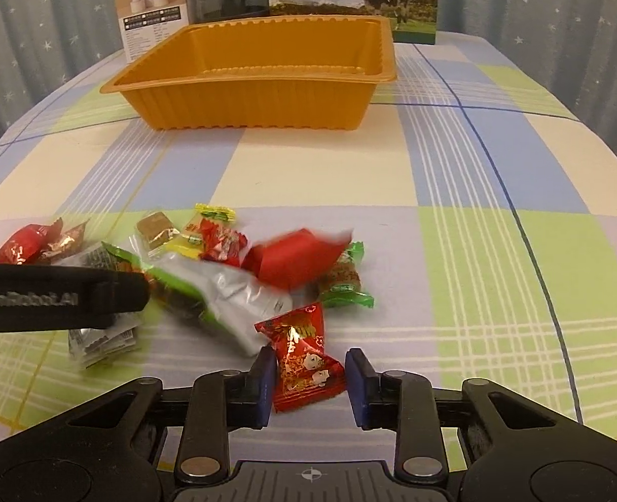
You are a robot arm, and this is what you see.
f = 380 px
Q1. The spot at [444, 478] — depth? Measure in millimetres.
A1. 52 millimeters

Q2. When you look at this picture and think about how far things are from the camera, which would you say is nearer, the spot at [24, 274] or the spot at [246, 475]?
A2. The spot at [246, 475]

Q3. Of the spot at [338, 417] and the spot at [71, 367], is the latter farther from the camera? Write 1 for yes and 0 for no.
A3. 1

